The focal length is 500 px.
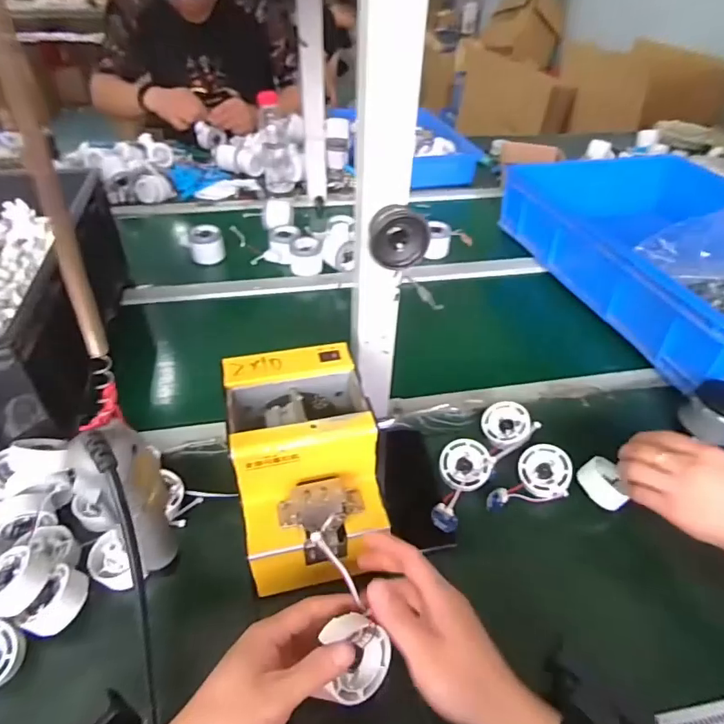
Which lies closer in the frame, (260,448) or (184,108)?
(260,448)

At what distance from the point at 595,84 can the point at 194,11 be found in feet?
5.735

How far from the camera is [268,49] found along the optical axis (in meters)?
1.448

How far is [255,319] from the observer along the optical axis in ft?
7.684

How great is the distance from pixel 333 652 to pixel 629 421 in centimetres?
50.8

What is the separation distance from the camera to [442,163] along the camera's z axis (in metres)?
1.243

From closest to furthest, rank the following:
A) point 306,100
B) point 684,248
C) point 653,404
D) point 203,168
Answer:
point 653,404, point 684,248, point 306,100, point 203,168

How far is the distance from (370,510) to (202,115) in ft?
3.973

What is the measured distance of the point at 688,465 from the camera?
1.423 ft

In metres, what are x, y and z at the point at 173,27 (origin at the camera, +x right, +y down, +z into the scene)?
(-0.479, -0.847, 1.363)

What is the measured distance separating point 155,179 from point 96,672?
980 millimetres

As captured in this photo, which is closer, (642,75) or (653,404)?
(653,404)

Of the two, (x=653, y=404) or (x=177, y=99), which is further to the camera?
(x=177, y=99)

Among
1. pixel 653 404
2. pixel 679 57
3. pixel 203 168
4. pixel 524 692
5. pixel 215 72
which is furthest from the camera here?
pixel 679 57

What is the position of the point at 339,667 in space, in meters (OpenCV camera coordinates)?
(-0.015, 0.202, 0.317)

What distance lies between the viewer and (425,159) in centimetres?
125.2

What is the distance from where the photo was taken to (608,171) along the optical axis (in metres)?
0.982

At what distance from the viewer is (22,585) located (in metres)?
0.409

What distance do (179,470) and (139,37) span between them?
1.306 m

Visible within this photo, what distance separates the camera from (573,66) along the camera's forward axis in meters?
2.309

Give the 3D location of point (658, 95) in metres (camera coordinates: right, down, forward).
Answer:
(1.183, -1.046, 2.041)

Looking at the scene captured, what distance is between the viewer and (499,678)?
1.020ft

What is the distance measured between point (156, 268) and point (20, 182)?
511 mm
